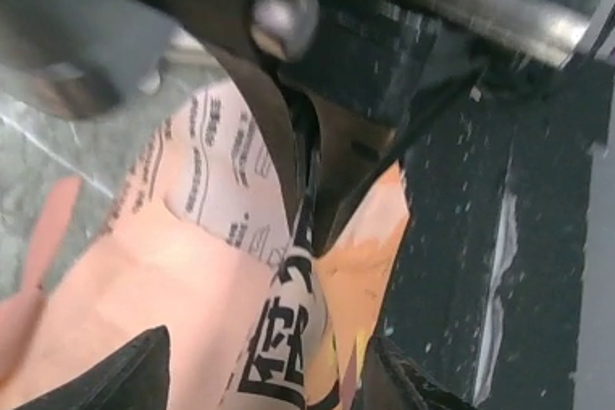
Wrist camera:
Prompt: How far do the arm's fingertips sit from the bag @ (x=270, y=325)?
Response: Approx. 1.3cm.

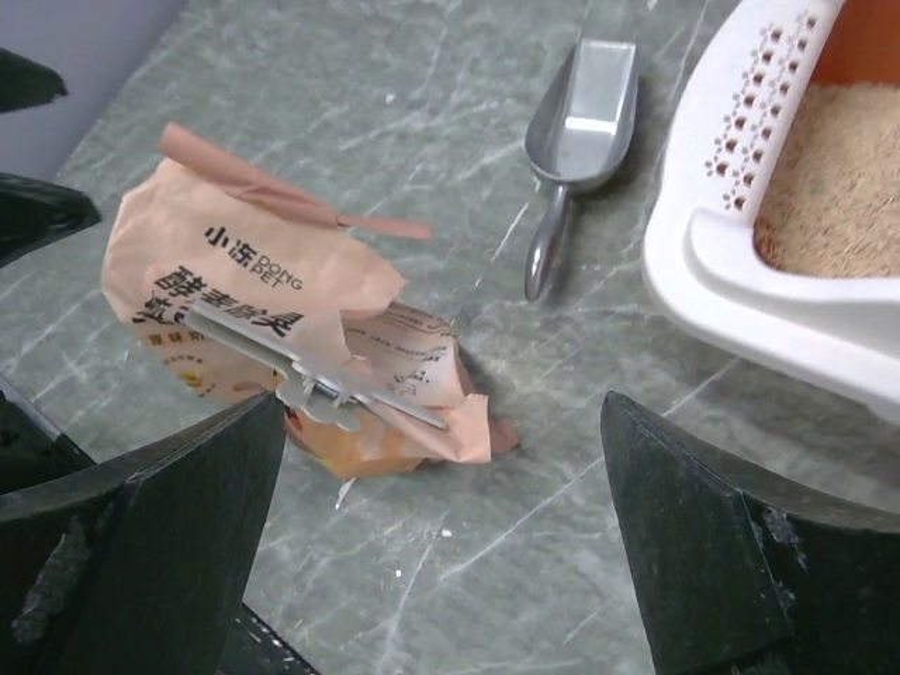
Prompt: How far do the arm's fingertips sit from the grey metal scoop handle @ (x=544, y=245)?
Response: Approx. 27.1cm.

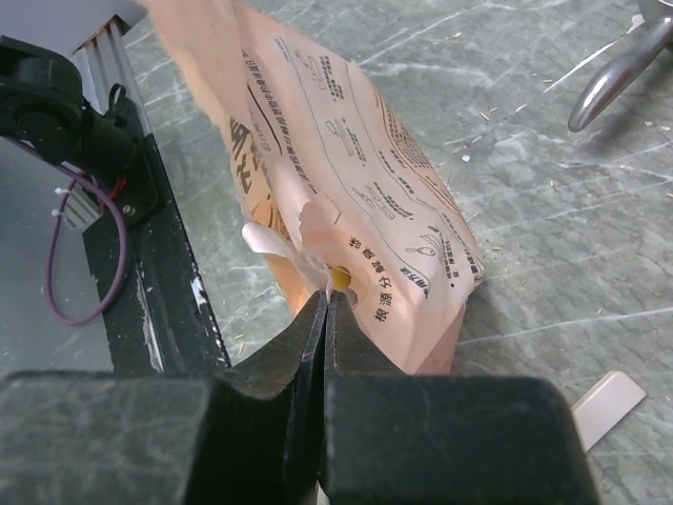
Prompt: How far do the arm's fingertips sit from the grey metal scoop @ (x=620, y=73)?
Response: Approx. 24.1cm.

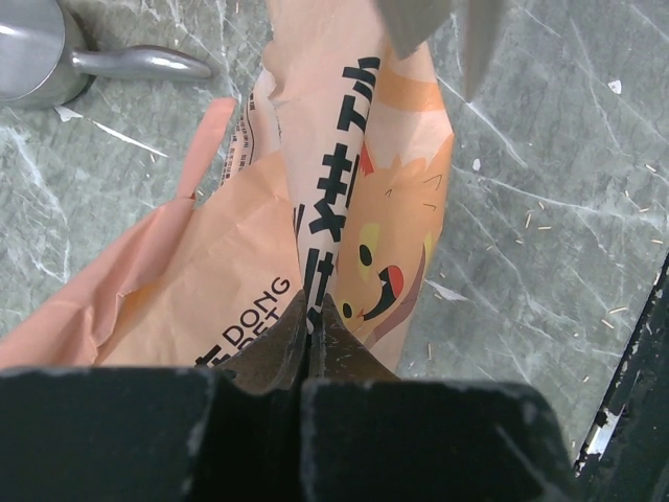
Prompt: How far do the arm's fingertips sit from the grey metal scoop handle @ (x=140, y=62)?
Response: Approx. 20.0cm.

